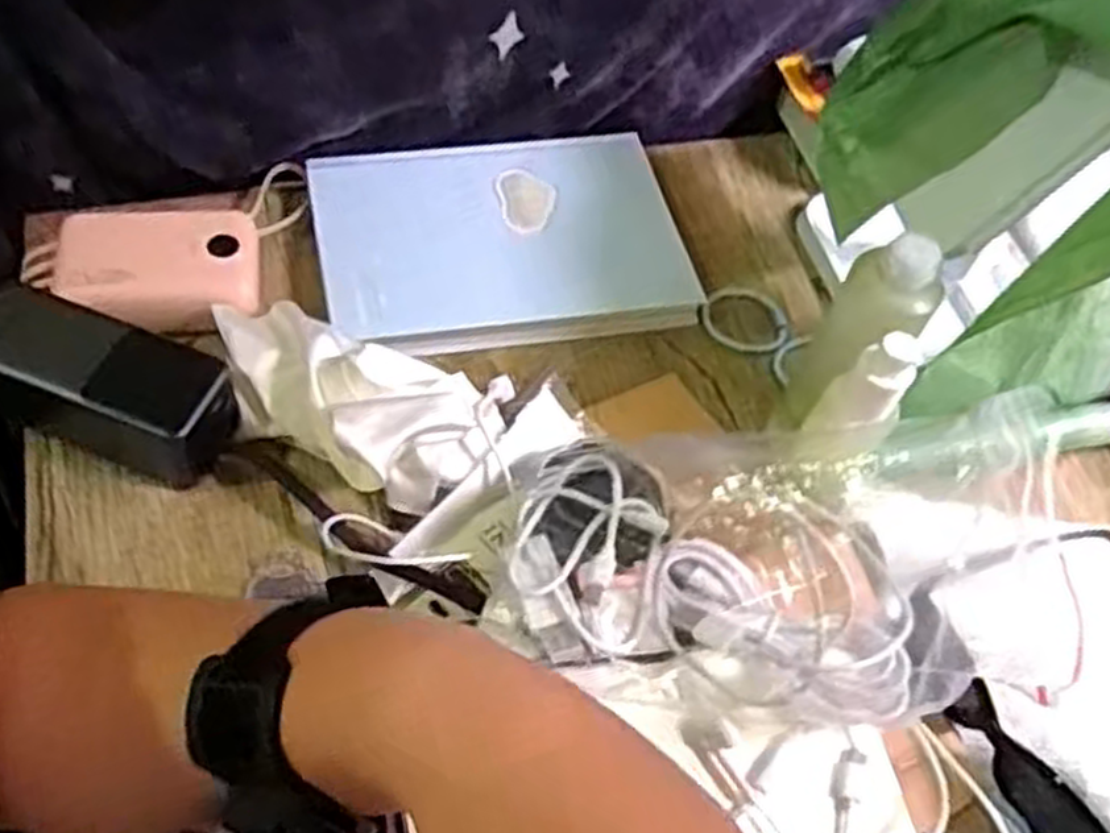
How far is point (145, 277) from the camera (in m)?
0.548
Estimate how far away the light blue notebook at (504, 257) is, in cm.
60.2
